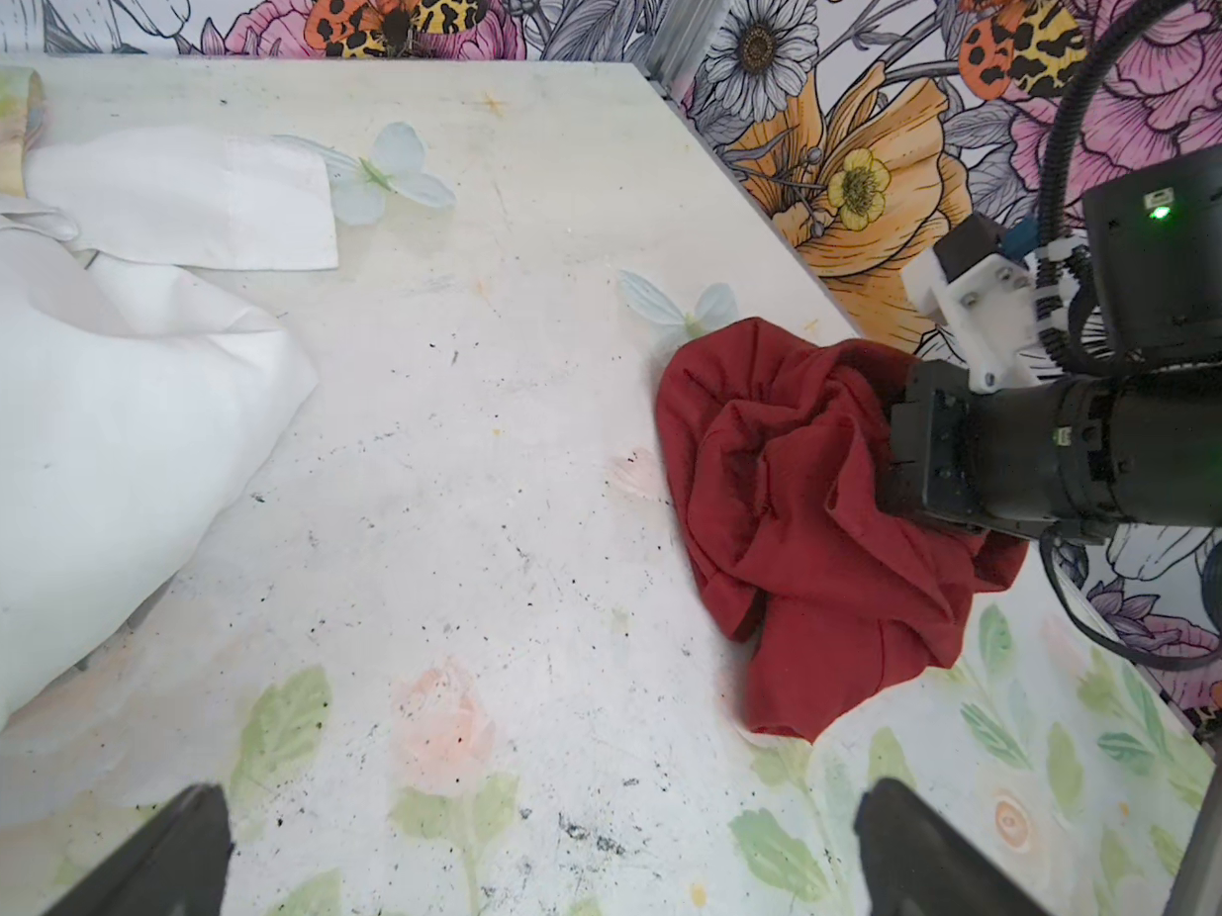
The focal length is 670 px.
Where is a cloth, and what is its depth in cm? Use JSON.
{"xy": [858, 588], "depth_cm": 32.1}
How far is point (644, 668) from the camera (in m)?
0.33
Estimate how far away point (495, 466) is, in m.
0.36
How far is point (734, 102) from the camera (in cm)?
68.7
